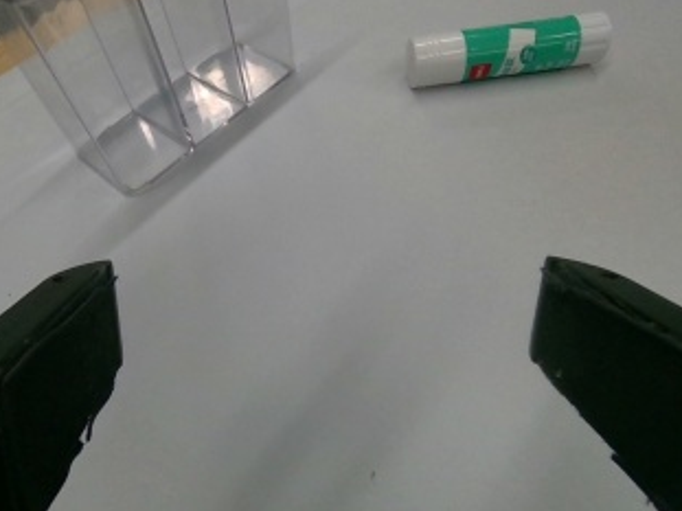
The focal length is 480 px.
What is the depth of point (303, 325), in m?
0.189
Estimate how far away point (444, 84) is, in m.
0.257
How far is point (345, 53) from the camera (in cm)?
28.6
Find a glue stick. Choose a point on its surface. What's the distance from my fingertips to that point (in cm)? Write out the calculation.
Where the fingertips would meet: at (317, 283), depth ≈ 11.4 cm
Glue stick: at (481, 53), depth ≈ 23.7 cm
Ahead = object depth - fingertip depth = 23.7 - 11.4 = 12.3 cm
Right of the fingertips ≈ 9.2 cm
Down from the fingertips ≈ -10.7 cm
Distance = sqrt(ahead^2 + right^2 + down^2) = sqrt(12.3^2 + 9.2^2 + (-10.7)^2) = 18.7 cm
